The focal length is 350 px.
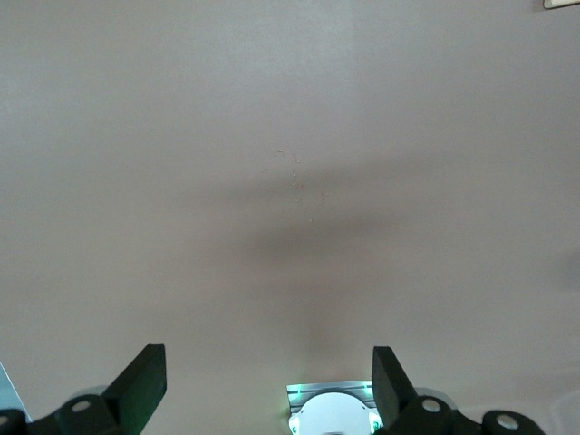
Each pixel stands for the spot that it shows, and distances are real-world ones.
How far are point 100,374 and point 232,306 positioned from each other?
33.4cm

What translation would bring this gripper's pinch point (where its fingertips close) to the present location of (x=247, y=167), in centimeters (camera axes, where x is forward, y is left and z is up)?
(39.1, 6.1, 14.8)

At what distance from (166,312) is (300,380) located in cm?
29.3

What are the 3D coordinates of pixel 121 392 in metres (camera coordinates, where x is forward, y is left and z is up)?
(0.114, 0.056, -0.056)

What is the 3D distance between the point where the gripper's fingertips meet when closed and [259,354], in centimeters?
55.2

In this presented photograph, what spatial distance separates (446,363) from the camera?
0.66 m

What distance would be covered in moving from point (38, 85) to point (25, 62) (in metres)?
0.03

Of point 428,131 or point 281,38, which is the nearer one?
point 281,38

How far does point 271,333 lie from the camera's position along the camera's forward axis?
66.0 cm

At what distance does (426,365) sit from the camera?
0.67m

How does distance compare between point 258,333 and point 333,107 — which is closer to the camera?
point 333,107

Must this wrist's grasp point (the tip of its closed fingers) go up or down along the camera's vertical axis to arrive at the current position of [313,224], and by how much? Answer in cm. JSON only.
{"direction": "up", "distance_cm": 5.7}

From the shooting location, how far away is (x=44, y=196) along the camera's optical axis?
1.929ft

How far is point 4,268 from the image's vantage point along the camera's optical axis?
0.64 m

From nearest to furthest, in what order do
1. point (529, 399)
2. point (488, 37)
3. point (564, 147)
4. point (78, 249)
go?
1. point (488, 37)
2. point (564, 147)
3. point (78, 249)
4. point (529, 399)

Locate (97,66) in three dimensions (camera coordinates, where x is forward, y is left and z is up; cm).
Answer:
(51.4, 28.9, 22.9)

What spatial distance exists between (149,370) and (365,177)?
1.536 ft

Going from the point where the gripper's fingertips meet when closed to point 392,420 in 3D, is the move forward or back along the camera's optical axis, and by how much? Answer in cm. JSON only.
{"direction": "back", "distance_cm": 4.6}

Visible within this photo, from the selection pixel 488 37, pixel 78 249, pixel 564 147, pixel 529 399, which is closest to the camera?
pixel 488 37

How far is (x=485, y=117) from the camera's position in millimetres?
513

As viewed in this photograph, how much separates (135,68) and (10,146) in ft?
0.83

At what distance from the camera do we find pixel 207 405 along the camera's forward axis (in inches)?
28.74

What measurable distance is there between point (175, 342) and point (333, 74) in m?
0.56

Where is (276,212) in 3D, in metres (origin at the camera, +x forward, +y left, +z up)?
(0.578, 0.026, 0.015)

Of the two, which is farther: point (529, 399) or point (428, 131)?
point (529, 399)

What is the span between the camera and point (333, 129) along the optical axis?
20.84 inches

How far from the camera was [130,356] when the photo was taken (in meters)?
0.69
